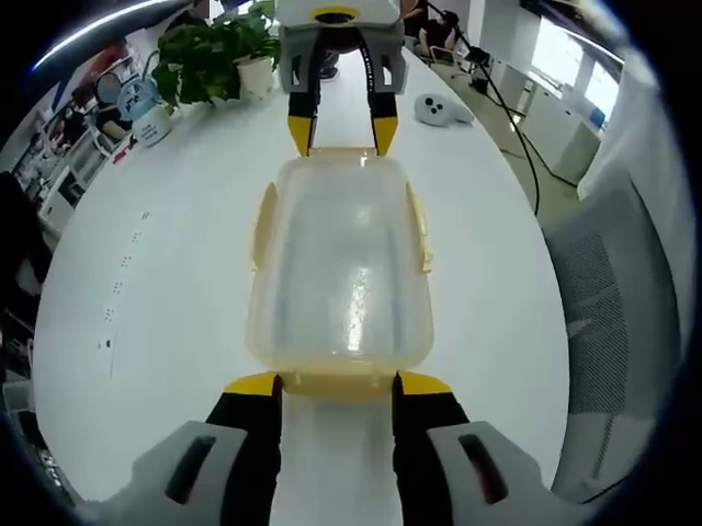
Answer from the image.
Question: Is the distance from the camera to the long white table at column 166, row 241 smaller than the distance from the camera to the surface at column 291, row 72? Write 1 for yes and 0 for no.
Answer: 0

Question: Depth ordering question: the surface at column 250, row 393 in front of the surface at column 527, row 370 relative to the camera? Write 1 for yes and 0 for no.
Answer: 1

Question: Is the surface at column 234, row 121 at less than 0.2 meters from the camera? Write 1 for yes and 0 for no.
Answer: 0

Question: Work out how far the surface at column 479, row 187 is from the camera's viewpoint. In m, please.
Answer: around 0.271 meters

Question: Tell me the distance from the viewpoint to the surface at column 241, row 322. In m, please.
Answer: around 0.195 meters

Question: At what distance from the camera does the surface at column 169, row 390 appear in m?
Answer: around 0.158 meters

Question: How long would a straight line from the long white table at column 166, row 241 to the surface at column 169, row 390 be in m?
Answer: around 0.189 meters

